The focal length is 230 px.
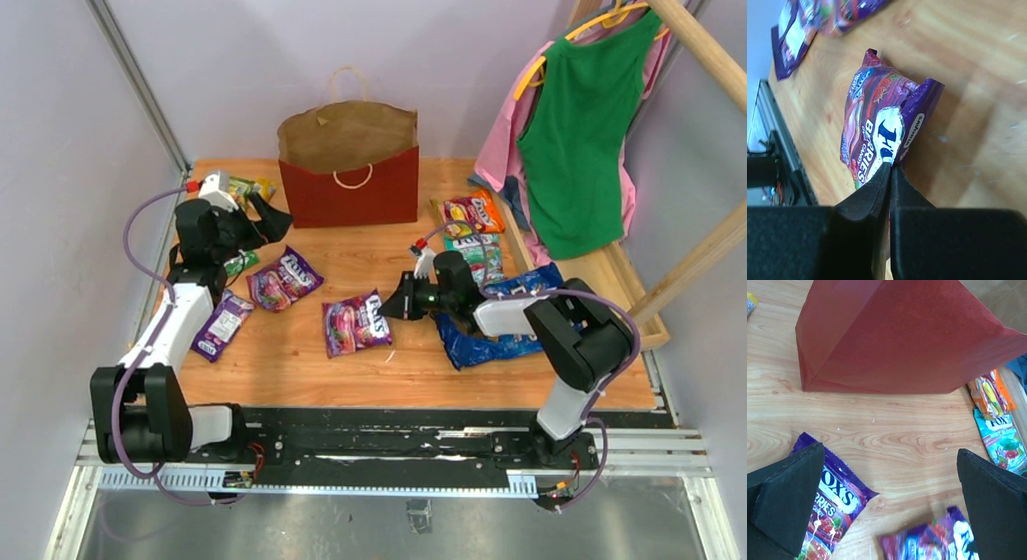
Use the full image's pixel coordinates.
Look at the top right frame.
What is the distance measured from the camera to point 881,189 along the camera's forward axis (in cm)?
9.7

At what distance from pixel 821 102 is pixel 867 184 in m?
0.270

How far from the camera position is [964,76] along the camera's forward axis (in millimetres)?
164

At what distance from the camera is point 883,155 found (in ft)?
0.482

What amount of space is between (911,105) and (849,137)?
87 millimetres

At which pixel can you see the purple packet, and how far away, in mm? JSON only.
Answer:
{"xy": [877, 125], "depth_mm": 151}

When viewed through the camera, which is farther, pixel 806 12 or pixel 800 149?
pixel 800 149

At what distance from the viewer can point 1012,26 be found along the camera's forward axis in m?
0.138

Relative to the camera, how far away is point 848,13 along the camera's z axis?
0.830 ft

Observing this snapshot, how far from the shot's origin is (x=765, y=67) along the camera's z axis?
2.044ft

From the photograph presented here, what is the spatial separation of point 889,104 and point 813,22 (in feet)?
0.891

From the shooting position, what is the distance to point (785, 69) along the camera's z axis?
42.9 centimetres

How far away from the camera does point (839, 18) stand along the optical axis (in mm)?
266

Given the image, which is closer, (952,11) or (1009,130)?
(1009,130)

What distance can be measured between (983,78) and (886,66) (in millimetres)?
81

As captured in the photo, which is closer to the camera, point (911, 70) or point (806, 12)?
point (911, 70)

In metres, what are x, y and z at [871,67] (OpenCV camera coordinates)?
(-0.013, -0.064, 0.200)

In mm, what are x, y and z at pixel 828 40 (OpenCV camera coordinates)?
(-86, -147, 337)
